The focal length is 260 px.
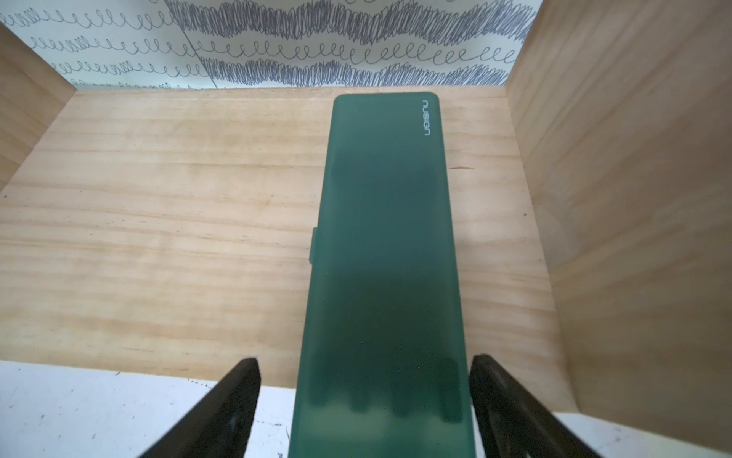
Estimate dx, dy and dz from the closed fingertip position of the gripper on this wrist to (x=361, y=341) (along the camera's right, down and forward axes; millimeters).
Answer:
(-1, -3, 16)

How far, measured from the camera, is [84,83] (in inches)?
14.59

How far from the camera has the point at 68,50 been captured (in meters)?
0.33

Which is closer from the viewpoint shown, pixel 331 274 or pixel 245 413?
pixel 245 413

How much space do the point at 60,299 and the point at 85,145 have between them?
11.9cm

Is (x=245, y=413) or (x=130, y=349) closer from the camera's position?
(x=245, y=413)

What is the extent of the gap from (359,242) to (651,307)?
0.357 feet

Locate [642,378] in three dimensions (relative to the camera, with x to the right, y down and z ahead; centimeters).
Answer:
(9.6, 4.9, 8.7)

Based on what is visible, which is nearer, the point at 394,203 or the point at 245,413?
the point at 245,413

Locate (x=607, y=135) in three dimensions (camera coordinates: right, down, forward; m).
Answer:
(0.101, -0.034, 0.105)

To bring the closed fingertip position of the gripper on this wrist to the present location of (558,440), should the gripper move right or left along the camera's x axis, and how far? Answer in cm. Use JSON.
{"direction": "right", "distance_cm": 4.5}

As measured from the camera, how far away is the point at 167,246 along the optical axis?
16.0 centimetres

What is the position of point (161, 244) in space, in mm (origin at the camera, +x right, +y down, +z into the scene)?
(-126, 12, 161)

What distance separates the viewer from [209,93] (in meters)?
0.22

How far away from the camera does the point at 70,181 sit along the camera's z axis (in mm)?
187

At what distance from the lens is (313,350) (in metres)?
0.11

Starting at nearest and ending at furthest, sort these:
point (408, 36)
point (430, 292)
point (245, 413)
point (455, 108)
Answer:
point (245, 413) < point (430, 292) < point (455, 108) < point (408, 36)

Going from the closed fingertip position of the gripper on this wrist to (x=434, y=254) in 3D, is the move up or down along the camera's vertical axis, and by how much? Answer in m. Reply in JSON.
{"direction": "up", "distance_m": 0.037}

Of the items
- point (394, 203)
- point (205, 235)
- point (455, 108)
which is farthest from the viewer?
point (455, 108)

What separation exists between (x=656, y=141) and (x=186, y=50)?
0.42 m

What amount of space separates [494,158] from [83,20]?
0.47 meters

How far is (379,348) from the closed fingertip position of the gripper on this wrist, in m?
0.02

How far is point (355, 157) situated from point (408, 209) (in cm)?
4.4

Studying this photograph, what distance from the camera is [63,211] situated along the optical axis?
0.18m

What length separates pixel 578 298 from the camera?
0.12m

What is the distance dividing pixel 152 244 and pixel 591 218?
23.8 cm

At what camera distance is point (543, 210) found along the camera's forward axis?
0.463ft
